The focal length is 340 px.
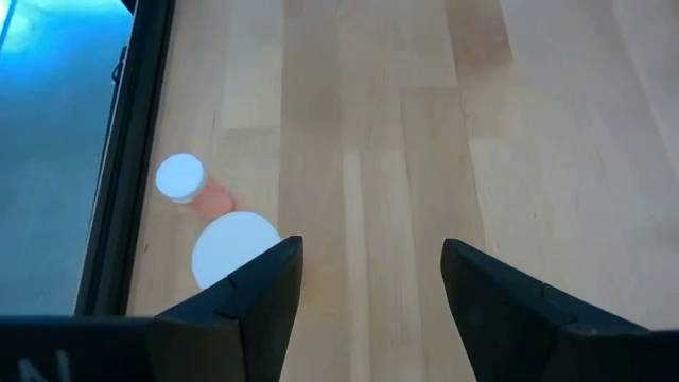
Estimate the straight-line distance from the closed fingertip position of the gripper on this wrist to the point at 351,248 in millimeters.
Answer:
124

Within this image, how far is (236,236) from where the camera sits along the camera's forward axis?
0.17 m

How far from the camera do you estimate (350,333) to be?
21.5cm

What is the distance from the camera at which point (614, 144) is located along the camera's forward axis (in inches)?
9.81

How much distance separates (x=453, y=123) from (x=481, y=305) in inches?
7.96

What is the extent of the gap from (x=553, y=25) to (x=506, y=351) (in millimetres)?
311

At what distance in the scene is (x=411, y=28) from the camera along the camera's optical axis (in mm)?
290

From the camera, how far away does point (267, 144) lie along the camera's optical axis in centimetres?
26.0

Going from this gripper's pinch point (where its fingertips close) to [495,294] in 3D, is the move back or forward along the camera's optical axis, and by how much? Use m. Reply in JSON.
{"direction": "back", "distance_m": 0.035}

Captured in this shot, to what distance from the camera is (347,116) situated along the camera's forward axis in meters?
0.27

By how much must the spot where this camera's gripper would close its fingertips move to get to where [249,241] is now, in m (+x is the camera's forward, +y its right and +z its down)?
(0.060, -0.056, 0.004)

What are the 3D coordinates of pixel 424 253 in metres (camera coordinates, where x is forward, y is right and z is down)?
(0.230, 0.055, 0.039)

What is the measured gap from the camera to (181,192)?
0.18 m

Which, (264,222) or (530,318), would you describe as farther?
(264,222)

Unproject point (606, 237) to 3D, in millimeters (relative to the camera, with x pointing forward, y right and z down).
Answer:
(228, 177, 29)

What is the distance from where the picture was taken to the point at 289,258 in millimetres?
86

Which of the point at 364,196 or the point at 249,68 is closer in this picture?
the point at 364,196

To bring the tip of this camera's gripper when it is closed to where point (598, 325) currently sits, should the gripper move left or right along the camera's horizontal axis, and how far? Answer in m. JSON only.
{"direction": "right", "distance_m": 0.033}

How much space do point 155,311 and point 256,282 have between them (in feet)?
0.63

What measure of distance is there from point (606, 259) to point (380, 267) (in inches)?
5.86

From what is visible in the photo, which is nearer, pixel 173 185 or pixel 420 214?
pixel 173 185

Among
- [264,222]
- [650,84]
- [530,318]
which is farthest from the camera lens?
[650,84]

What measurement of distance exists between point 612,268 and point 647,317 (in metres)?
0.03

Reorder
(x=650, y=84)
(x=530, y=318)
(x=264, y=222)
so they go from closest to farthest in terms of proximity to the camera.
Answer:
(x=530, y=318) → (x=264, y=222) → (x=650, y=84)

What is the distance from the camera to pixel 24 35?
4.342 ft

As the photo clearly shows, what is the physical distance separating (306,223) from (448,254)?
14.9 centimetres

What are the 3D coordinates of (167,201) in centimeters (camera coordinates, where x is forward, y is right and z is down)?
(24.7, -12.7, 0.5)
